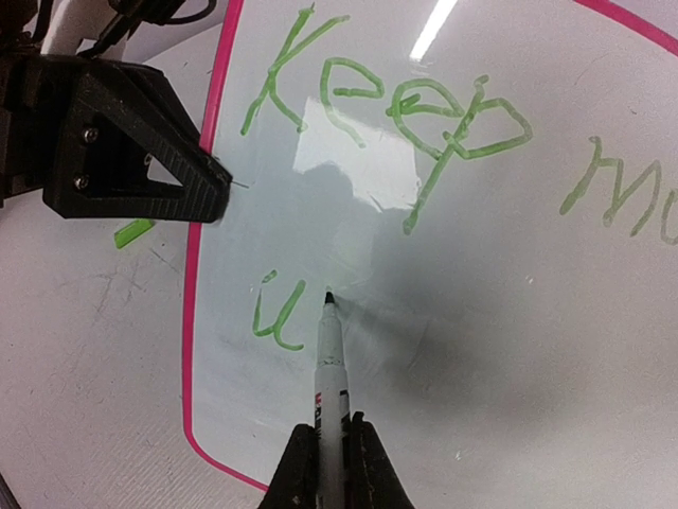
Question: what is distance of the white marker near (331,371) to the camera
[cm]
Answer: 10.6 centimeters

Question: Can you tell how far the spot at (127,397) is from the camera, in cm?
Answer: 24.2 centimeters

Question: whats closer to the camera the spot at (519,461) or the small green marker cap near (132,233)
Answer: The spot at (519,461)

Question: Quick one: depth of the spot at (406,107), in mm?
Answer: 106 millimeters

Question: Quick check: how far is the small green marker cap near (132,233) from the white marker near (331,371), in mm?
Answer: 297 millimeters

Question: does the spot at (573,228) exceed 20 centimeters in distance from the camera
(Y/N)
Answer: N

